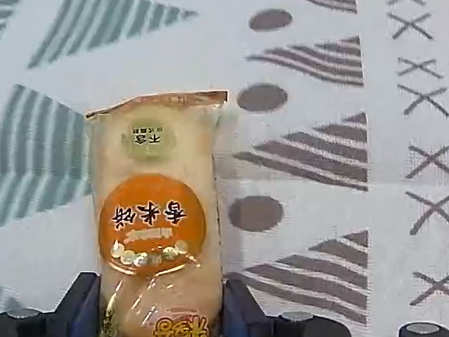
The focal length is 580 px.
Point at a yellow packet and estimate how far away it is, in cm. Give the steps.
Location: (156, 217)
Edge pixels: (98, 238), (219, 237)
Size in pixels = √((219 - 98)² + (238 - 237)²) = 121 px
Physical size ≈ 3.1 cm
Distance from the camera = focal length × physical size / size in pixels = 580 × 3.1 / 121 = 14.9 cm
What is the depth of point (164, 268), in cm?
14.0
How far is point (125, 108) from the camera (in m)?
0.170
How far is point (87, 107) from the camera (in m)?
0.241
